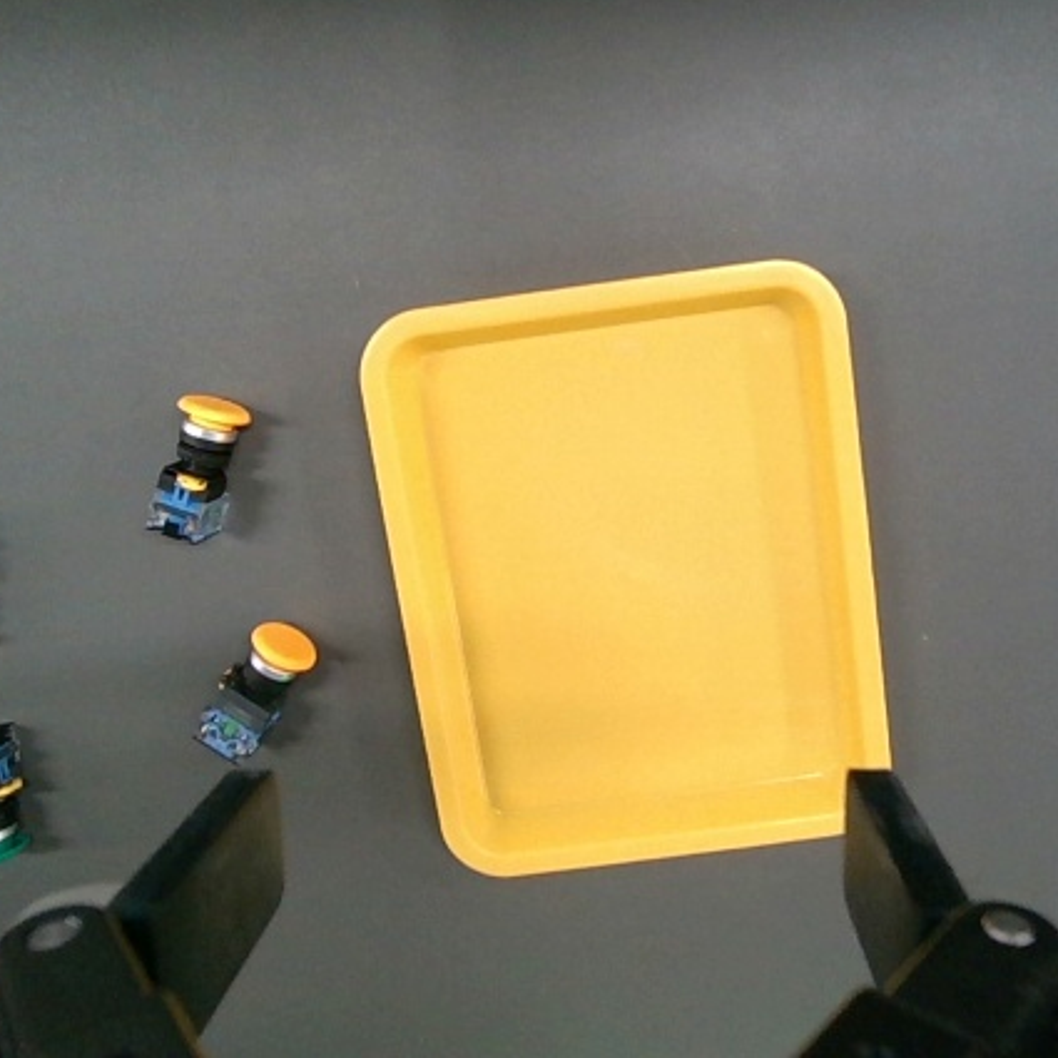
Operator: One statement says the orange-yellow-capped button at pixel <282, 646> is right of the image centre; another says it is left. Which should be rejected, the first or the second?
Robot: The first
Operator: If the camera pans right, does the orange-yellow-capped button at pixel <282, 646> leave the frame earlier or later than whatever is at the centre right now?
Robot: Earlier
